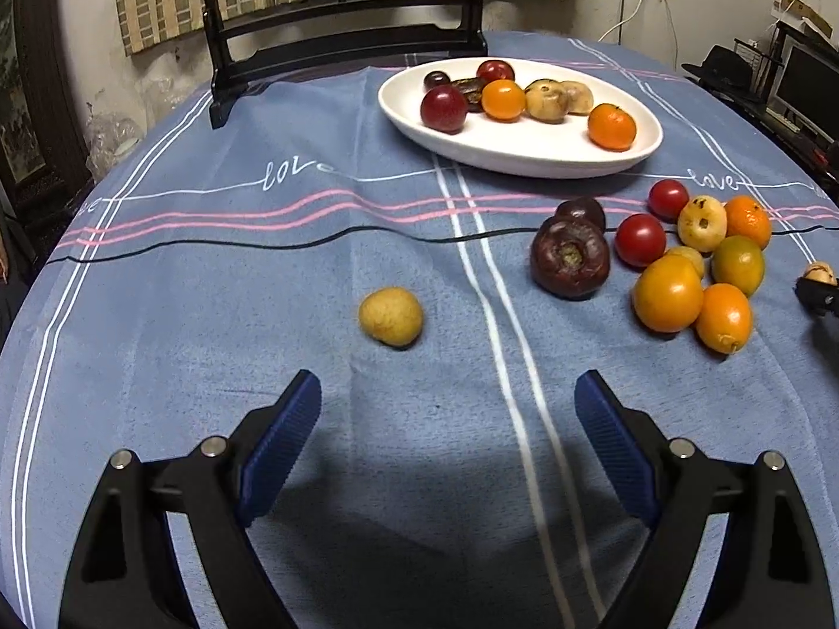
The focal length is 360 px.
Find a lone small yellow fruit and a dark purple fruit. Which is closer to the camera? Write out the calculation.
Lone small yellow fruit: at (390, 315), depth ~ 14.9 cm
Dark purple fruit: at (569, 266), depth ~ 17.0 cm
Compare the depths: 14.9 < 17.0
Answer: lone small yellow fruit
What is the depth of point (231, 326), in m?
0.16
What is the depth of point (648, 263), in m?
0.18
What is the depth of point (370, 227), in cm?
20.0
